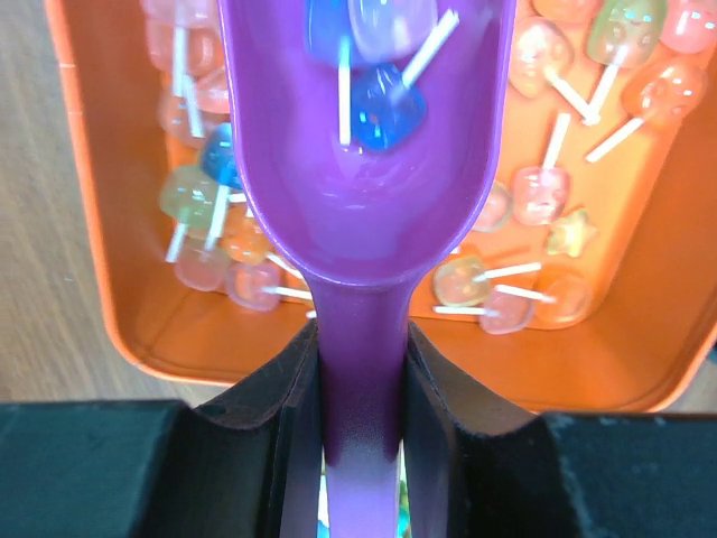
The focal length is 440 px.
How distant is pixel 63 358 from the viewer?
21.3cm

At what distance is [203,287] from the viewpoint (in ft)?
0.589

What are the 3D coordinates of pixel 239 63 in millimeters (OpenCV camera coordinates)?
(-27, -45, 92)

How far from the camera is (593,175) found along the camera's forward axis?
0.538 ft

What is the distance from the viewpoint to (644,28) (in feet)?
0.453

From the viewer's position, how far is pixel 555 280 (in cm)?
18.1

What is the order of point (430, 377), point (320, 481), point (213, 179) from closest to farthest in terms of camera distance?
point (430, 377) → point (320, 481) → point (213, 179)

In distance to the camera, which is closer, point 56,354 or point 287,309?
point 287,309

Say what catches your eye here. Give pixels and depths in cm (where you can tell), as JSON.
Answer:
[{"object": "purple scoop", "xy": [364, 136], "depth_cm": 11.2}, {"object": "orange tray", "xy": [83, 169]}]

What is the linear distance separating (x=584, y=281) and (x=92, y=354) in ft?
0.746

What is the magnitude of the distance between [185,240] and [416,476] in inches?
5.08

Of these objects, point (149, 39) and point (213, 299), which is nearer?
point (149, 39)

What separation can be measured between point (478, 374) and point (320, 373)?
76 millimetres

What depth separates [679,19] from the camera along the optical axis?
13.5 cm

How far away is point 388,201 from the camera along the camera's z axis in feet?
0.361

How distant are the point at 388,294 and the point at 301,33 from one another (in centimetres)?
6.4

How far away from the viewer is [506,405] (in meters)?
0.079

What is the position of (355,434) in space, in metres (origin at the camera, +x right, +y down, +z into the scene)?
(-0.003, 0.041, 0.114)
